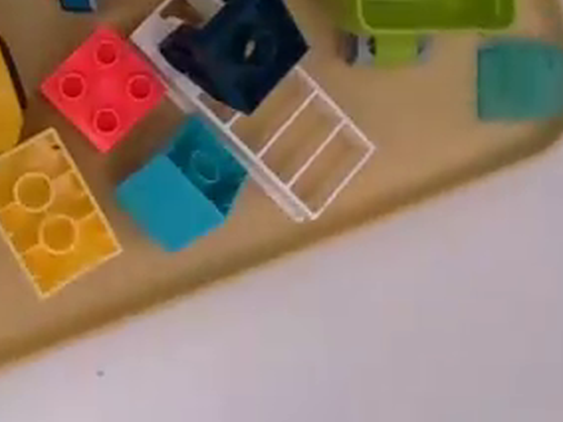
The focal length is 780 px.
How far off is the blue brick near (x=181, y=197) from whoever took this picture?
It's roughly 26.8 centimeters from the lens.
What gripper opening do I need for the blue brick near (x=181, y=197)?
The blue brick near (x=181, y=197): about 4.2 centimeters.
